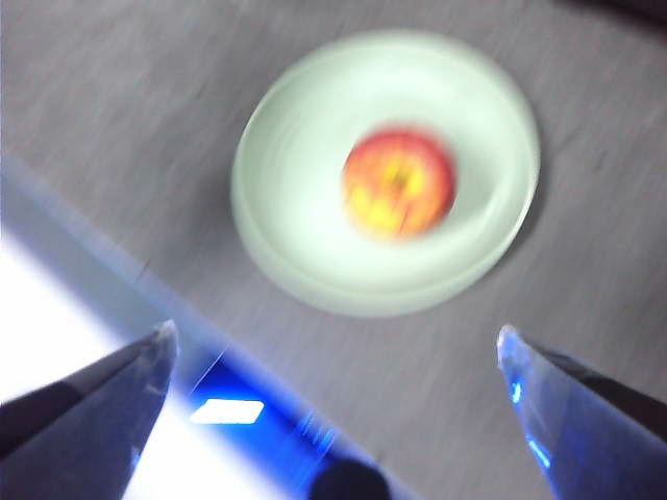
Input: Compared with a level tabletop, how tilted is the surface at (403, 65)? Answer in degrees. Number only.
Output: 37
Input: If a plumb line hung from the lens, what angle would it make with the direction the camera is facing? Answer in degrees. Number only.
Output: 19
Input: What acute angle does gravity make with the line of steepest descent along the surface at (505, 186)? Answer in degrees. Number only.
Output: 42
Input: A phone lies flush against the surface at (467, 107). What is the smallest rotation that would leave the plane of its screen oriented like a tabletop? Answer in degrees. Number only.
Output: 30
